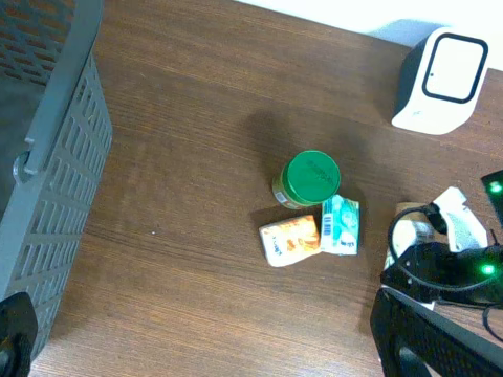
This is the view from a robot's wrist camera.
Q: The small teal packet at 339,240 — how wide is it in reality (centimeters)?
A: 5.0 centimeters
